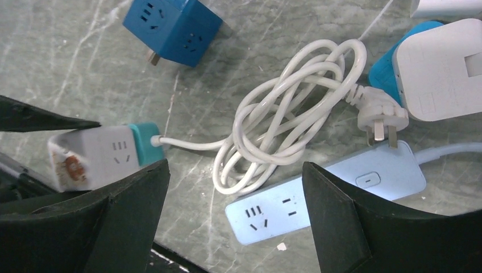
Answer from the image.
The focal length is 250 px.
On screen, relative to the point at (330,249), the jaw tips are higher.
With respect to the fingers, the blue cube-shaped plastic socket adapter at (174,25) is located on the left.
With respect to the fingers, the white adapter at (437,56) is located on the right.
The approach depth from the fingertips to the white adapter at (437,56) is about 72 mm.
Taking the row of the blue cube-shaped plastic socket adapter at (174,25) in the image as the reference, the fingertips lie below it.
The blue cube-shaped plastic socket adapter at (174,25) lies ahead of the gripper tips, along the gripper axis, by 127 mm.
